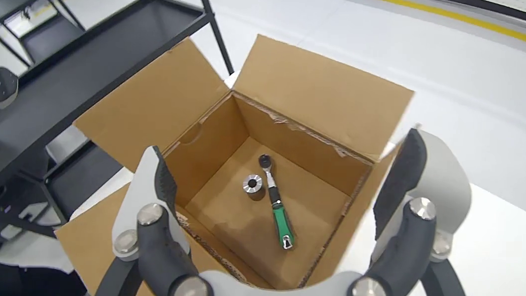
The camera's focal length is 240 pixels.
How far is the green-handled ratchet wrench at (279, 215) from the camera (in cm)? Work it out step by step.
True span ≈ 18.6 cm
Edge pixels: (261, 155), (289, 249)
Span in the image = √((289 - 261)² + (249 - 155)²) = 98 px
Depth = focal length × true span / span in the image = 240 × 18.6 / 98 = 45.6 cm
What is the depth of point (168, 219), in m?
0.08
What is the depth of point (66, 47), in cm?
69.8
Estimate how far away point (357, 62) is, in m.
1.62
